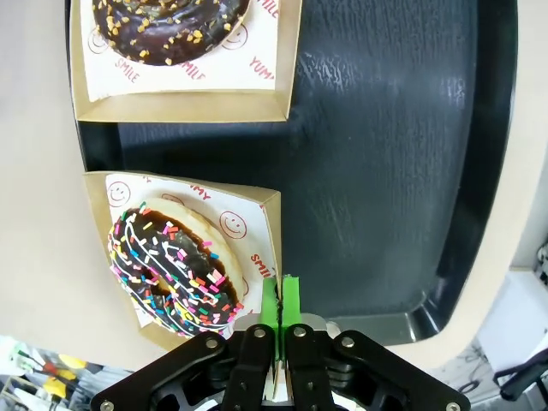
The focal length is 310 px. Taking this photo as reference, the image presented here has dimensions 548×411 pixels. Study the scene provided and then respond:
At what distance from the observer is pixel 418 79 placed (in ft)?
0.570

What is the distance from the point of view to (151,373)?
80 millimetres

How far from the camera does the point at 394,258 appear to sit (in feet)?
0.789

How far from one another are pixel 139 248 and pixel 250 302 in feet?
0.217

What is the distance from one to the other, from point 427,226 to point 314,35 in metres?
0.163

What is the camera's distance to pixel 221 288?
150mm

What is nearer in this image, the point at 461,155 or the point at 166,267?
the point at 166,267

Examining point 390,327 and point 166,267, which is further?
point 390,327

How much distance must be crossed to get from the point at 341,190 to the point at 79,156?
0.654 ft

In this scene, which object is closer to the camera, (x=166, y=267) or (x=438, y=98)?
(x=166, y=267)

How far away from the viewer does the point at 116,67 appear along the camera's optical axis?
166 millimetres

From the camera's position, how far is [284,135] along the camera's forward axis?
0.636 feet

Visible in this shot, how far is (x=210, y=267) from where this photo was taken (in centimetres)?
14.6

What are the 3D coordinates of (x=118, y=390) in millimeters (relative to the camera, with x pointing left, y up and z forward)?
(46, -51, 71)

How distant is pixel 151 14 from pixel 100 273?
23.1 centimetres

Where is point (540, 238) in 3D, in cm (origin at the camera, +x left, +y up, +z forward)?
(-143.7, -14.2, 126.1)

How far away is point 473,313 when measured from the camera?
28.7 cm
